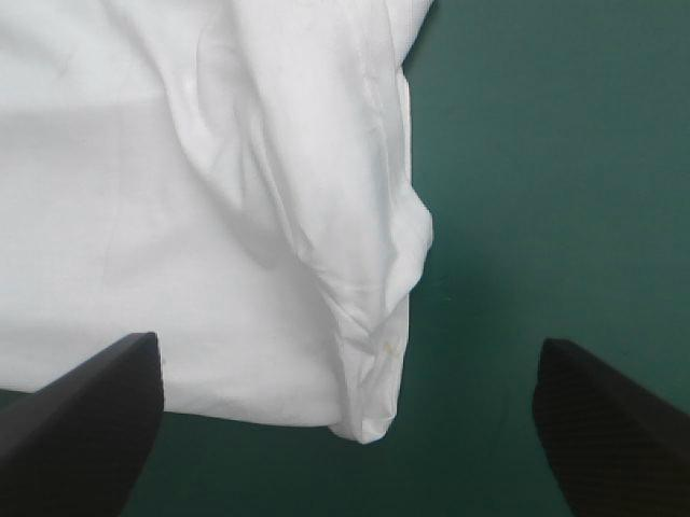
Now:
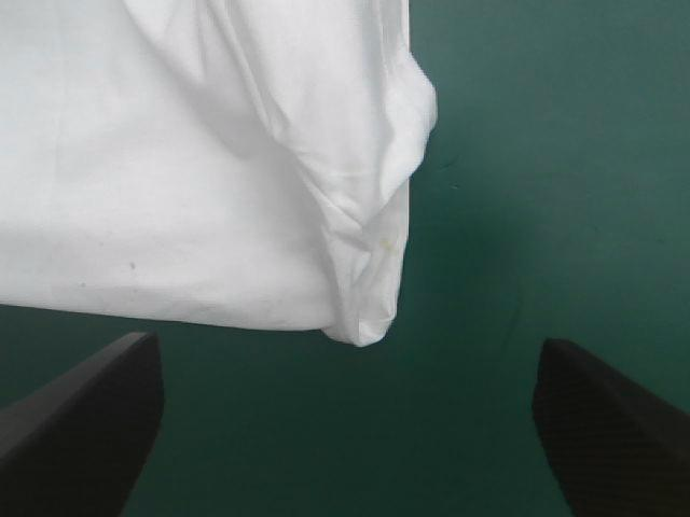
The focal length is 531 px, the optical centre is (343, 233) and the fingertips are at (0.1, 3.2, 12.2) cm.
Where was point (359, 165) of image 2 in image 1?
[368, 281]
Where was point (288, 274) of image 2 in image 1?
[301, 373]
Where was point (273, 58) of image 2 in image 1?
[302, 196]
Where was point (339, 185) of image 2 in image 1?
[350, 298]
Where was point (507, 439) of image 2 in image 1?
out of view
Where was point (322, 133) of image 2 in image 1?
[339, 254]
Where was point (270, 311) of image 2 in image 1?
[282, 408]
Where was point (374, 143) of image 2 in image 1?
[381, 262]
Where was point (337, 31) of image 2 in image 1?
[354, 175]
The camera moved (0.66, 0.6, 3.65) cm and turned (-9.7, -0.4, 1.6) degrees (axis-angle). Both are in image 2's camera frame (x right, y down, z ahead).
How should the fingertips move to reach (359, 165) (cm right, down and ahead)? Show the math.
Same point in image 1: (368, 281)
Lens distortion: small
Without the rotation = (368, 281) rotated by (9.7, 0.4, -1.6) degrees = (372, 190)
Parallax in y = 190 − 165 = 25 px
Pixels from centre = 190 − 233 = -43 px
Depth = (focal length × move down − pixels from centre × move ahead) ÷ parallax = (531 × 0.6 − (-43) × 3.65) ÷ 25 = (318.6 − (-156.95)) ÷ 25 = 475.55 ÷ 25 = 19.0 cm
Right of the camera = (x − centre x) × depth ÷ focal length = (359 − 343) × 19.0 ÷ 531 = 0.6 cm
Down from the camera = (y − centre y) × depth ÷ focal length = (165 − 233) × 19.0 ÷ 531 = -2.4 cm
Offset = (right, down, depth) − fingertips = (0.6, -2.4, 19.0) − (0.1, 3.2, 12.2) = (0.5, -5.6, 6.8) cm
If I closed now, would that point be between the fingertips? no
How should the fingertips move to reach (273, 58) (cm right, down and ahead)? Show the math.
Same point in image 1: (302, 196)
Lens distortion: small
Without the rotation = (302, 196) rotated by (9.7, 0.4, -1.6) degrees = (302, 105)
Parallax in y = 105 − 58 = 47 px
Pixels from centre = 105 − 233 = -128 px
Depth = (focal length × move down − pixels from centre × move ahead) ÷ parallax = (531 × 0.6 − (-128) × 3.65) ÷ 47 = (318.6 − (-467.2)) ÷ 47 = 785.8 ÷ 47 = 16.7 cm
Right of the camera = (x − centre x) × depth ÷ focal length = (273 − 343) × 16.7 ÷ 531 = -2.2 cm
Down from the camera = (y − centre y) × depth ÷ focal length = (58 − 233) × 16.7 ÷ 531 = -5.5 cm
Offset = (right, down, depth) − fingertips = (-2.2, -5.5, 16.7) − (0.1, 3.2, 12.2) = (-2.3, -8.7, 4.5) cm
If I closed now, would that point be between the fingertips? no
